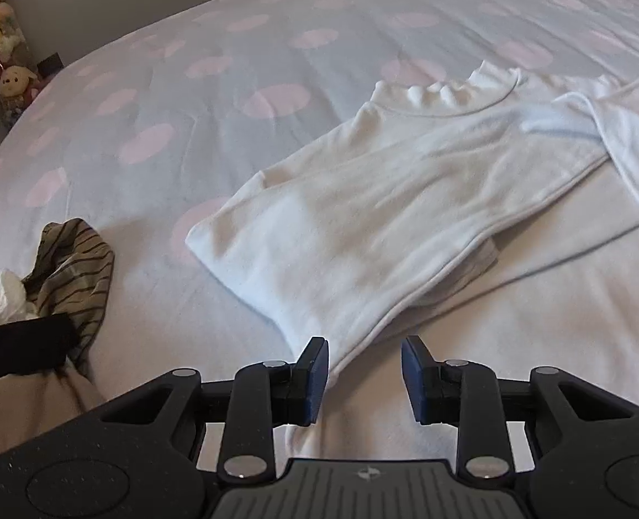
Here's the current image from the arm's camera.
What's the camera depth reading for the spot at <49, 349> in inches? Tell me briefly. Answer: 8.8 in or so.
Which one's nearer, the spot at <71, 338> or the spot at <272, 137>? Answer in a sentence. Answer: The nearer one is the spot at <71, 338>.
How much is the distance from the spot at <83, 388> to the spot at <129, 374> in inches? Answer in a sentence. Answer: It comes to 1.4 in.
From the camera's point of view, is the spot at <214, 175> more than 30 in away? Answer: no
